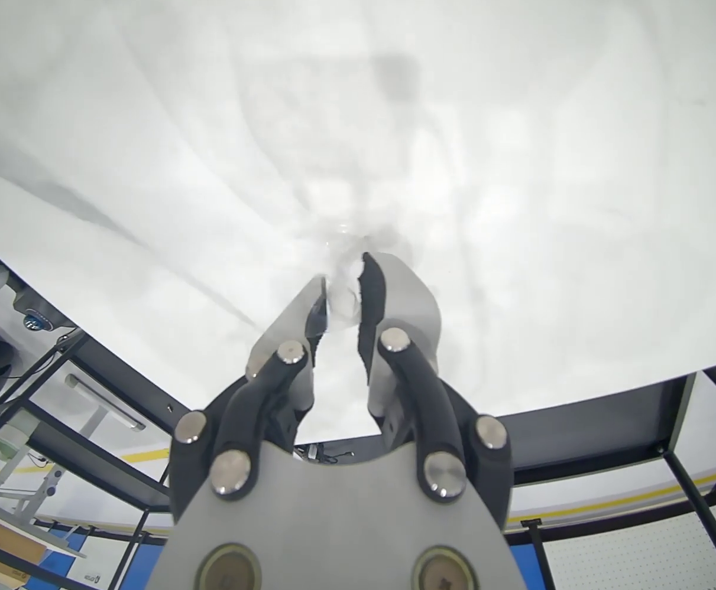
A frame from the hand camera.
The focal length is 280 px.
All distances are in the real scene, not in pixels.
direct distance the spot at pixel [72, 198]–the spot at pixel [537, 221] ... 23.0 cm.
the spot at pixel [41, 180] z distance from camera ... 12.7 cm.
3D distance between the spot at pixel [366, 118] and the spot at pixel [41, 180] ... 17.3 cm.
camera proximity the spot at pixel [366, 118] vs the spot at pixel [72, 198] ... The spot at pixel [366, 118].
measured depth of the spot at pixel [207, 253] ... 14.7 cm.
